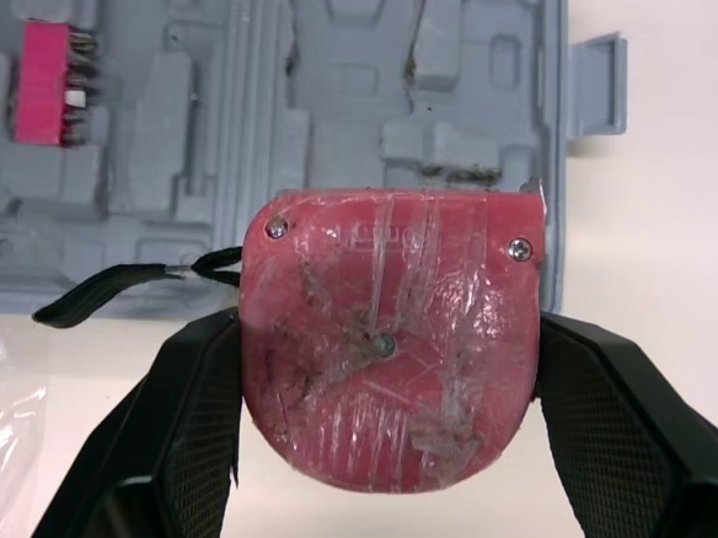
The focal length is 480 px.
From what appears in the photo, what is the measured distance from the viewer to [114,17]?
0.616ft

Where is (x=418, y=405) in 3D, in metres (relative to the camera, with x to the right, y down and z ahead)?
(0.011, 0.026, 0.092)

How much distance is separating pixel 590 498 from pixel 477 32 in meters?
0.186

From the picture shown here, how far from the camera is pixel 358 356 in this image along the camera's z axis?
9.2cm

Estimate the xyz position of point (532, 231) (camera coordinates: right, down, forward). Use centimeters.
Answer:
(3.3, -0.7, 9.1)

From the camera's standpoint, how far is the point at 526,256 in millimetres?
91

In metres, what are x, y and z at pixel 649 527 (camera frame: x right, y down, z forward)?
(0.037, 0.033, 0.062)

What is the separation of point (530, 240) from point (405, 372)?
34 millimetres

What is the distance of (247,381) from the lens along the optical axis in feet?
0.309

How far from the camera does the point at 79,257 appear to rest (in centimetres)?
17.9

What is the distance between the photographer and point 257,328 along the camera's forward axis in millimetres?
93

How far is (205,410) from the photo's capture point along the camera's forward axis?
71 millimetres

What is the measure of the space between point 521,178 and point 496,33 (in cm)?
6.2

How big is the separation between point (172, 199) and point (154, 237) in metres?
0.016

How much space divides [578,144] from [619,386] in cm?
17.1

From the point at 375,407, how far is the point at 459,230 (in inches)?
1.46

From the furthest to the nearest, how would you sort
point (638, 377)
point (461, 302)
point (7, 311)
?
1. point (7, 311)
2. point (461, 302)
3. point (638, 377)

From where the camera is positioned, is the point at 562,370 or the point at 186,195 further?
the point at 186,195

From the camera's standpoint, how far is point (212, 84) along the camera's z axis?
184mm

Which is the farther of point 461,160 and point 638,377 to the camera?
point 461,160

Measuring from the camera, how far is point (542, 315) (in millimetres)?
102

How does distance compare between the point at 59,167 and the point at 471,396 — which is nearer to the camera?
the point at 471,396

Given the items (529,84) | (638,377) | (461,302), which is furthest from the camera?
(529,84)
